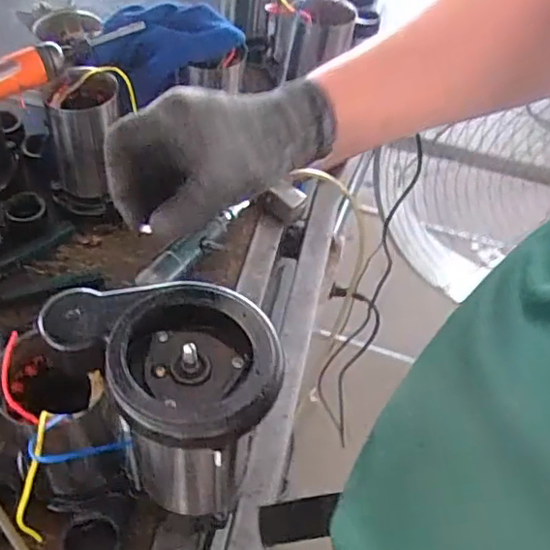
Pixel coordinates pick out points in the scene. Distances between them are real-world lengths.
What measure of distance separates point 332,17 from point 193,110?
52.6 cm

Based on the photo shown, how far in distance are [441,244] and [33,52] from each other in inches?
38.69

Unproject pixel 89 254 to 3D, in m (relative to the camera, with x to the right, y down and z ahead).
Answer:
(-0.243, -0.027, 0.757)

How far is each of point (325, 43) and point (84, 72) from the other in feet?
1.11

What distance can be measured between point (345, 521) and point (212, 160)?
240mm

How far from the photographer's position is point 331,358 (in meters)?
1.45

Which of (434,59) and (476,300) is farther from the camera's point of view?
(434,59)

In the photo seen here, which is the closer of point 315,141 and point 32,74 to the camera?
point 315,141

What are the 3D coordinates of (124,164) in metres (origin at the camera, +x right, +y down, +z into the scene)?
(-0.098, -0.071, 0.383)

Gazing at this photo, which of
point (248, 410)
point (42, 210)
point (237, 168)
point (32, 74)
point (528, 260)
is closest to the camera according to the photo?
point (528, 260)

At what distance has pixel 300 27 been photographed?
2.717ft

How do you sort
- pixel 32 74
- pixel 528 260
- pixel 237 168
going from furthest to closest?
pixel 32 74 → pixel 237 168 → pixel 528 260

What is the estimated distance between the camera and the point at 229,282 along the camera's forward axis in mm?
762

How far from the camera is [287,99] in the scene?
0.43 m

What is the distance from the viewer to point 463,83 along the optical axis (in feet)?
1.47

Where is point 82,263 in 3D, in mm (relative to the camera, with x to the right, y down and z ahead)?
(-249, -14, 748)

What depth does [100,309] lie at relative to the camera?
0.41 meters

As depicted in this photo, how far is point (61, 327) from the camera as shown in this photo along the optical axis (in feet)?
1.31

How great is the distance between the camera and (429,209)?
1312mm

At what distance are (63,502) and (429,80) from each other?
1.496 ft

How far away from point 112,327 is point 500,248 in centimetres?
117.0

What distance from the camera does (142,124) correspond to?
1.274 feet

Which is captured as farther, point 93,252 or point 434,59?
point 93,252
